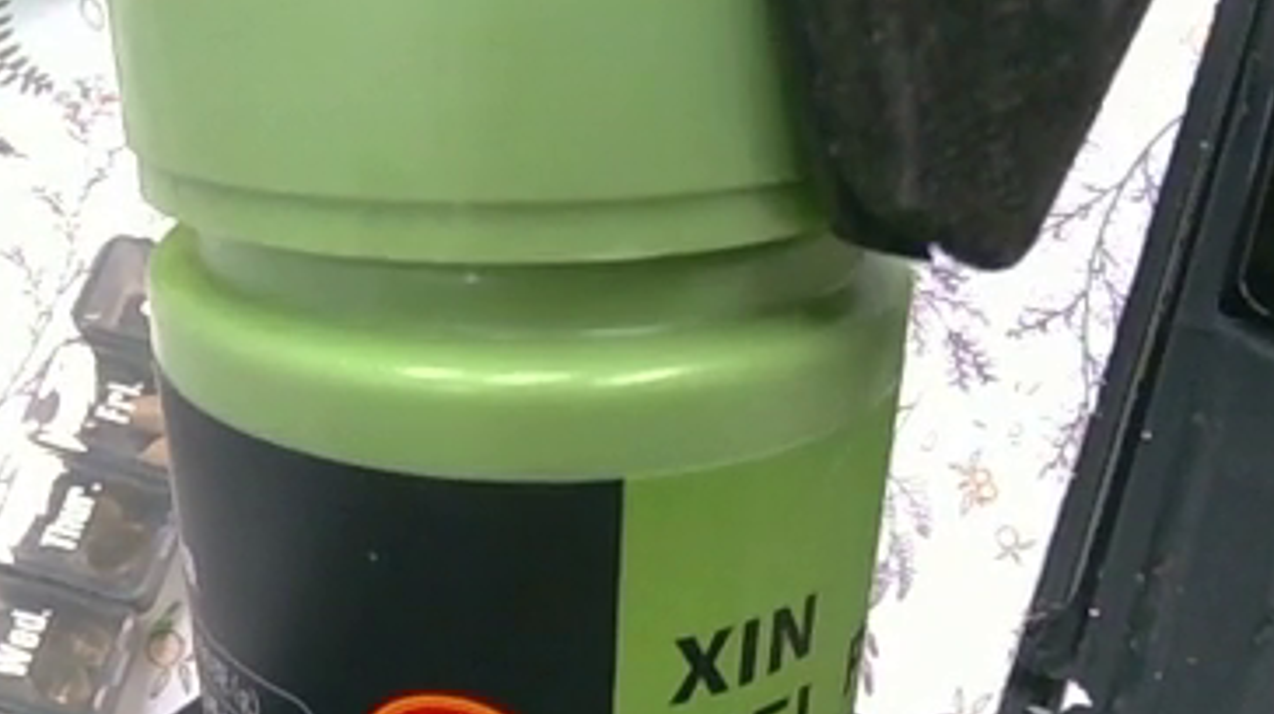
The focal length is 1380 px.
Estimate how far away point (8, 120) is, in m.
0.356
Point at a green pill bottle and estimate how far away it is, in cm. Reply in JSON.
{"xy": [526, 365], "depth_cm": 7.2}
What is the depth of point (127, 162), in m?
0.354
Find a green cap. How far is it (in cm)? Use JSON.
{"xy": [488, 57], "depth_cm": 6.5}
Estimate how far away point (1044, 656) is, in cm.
32.7
